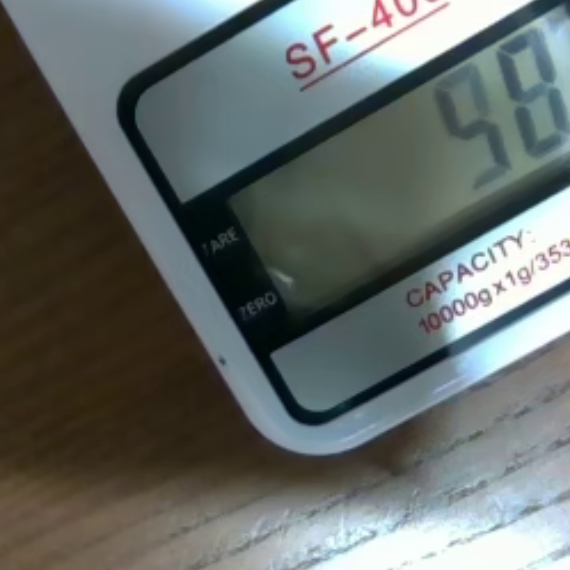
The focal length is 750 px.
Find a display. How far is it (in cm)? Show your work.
Location: (488, 127)
Endpoints: (397, 101), (467, 222)
Size in pixels = √((467 - 397)² + (222 - 101)²) = 140 px
Real size ≈ 1.9 cm
Distance = focal length × real size / size in pixels = 750 × 1.9 / 140 = 10.2 cm
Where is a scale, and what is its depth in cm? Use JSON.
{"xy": [426, 149], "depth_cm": 10.2}
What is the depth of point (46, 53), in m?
0.097
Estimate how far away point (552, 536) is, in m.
0.134
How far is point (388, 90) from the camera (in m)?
0.099
